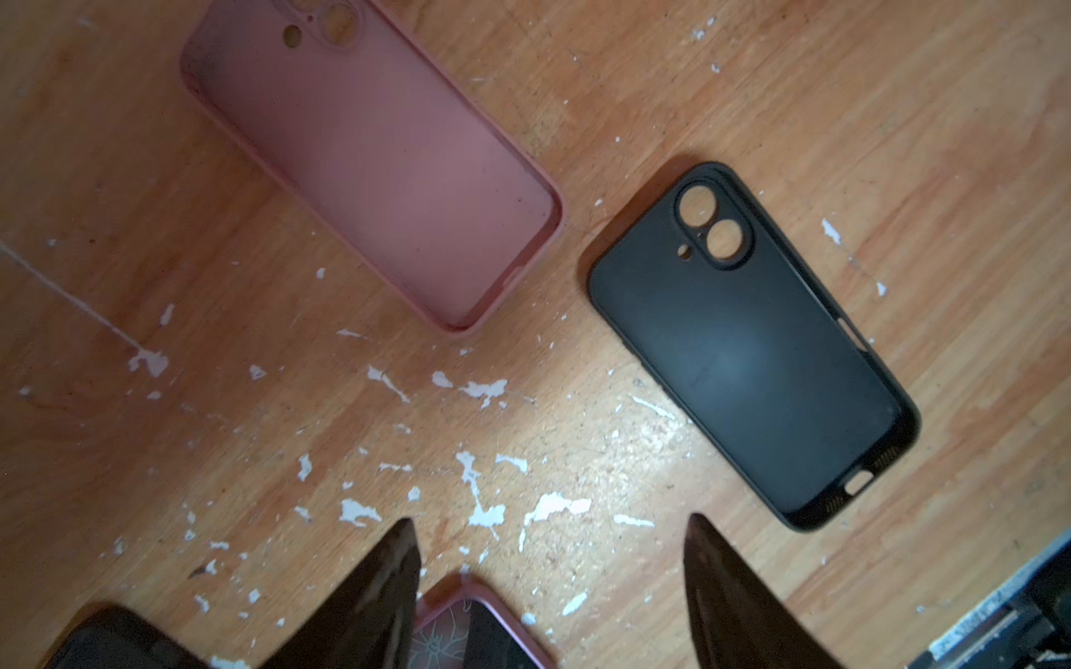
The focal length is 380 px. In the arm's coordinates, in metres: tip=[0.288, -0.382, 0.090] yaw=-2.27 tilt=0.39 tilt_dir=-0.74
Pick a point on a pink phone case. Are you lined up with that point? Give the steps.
Pink phone case: at (329, 93)
Where the gripper would land: (537, 429)
Error right in the image ≈ -0.084 m
Error up in the image ≈ 0.133 m
Image right, in the arm's axes = (cos(yaw), sin(yaw)) = (cos(-2.27), sin(-2.27)) = (-0.644, -0.765)
Image up, in the arm's axes = (-sin(yaw), cos(yaw)) = (0.765, -0.644)
Move = error right * image right + error up * image up = -0.084 * (-0.644, -0.765) + 0.133 * (0.765, -0.644) = (0.156, -0.021) m
Target = tip + move = (0.288, -0.382) + (0.156, -0.021) = (0.444, -0.403) m
Length of the move = sqrt(0.156^2 + (-0.021)^2) = 0.157 m
Lined up (within 0.02 m)? 0.157 >= 0.02, so no
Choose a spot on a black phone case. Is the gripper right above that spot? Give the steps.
Black phone case: at (794, 398)
Where the gripper would land: (537, 429)
Error right in the image ≈ 0.111 m
Error up in the image ≈ 0.014 m
Image right, in the arm's axes = (cos(yaw), sin(yaw)) = (cos(-2.27), sin(-2.27)) = (-0.644, -0.765)
Image up, in the arm's axes = (-sin(yaw), cos(yaw)) = (0.765, -0.644)
Move = error right * image right + error up * image up = 0.111 * (-0.644, -0.765) + 0.014 * (0.765, -0.644) = (-0.061, -0.094) m
Target = tip + move = (0.288, -0.382) + (-0.061, -0.094) = (0.227, -0.476) m
Length of the move = sqrt((-0.061)^2 + (-0.094)^2) = 0.112 m
Lined up (within 0.02 m)? 0.112 >= 0.02, so no
